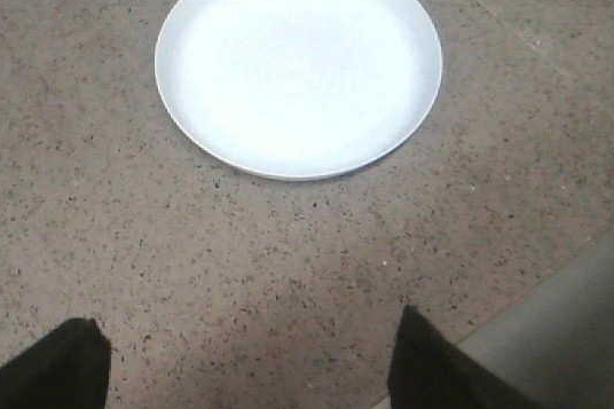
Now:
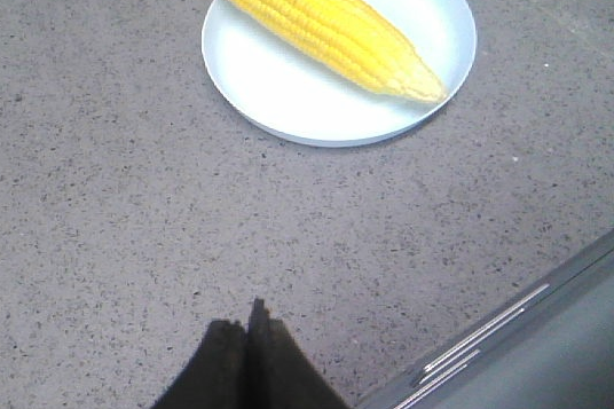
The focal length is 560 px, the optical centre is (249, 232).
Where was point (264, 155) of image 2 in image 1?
[217, 184]
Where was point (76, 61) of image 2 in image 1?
[15, 79]
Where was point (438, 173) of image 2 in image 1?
[395, 203]
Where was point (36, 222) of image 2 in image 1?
out of view
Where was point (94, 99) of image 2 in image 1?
[35, 122]
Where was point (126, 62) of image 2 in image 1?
[69, 80]
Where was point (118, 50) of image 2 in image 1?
[61, 67]
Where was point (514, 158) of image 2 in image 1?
[472, 187]
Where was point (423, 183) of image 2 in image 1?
[380, 215]
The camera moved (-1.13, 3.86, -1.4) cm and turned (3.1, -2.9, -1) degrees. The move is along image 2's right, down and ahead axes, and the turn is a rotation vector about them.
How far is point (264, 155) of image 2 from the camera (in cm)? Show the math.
In image 1: (217, 184)
Lens distortion: small
Corrected for the turn = (217, 184) rotated by (-3.1, 2.9, 1) degrees = (246, 214)
Parallax in y = 214 − 155 = 59 px
Pixels from centre = 214 − 232 = -18 px
Depth = (focal length × move down − pixels from centre × move ahead) ÷ parallax = (560 × 3.86 − (-18) × (-1.4)) ÷ 59 = (2161.6 − 25.2) ÷ 59 = 2136.4 ÷ 59 = 36.2 cm
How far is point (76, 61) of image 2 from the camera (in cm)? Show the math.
In image 1: (15, 79)
Lens distortion: small
Corrected for the turn = (15, 79) rotated by (-3.1, 2.9, 1) degrees = (53, 110)
Parallax in y = 110 − 61 = 49 px
Pixels from centre = 110 − 232 = -122 px
Depth = (focal length × move down − pixels from centre × move ahead) ÷ parallax = (560 × 3.86 − (-122) × (-1.4)) ÷ 49 = (2161.6 − 170.8) ÷ 49 = 1990.8 ÷ 49 = 40.6 cm
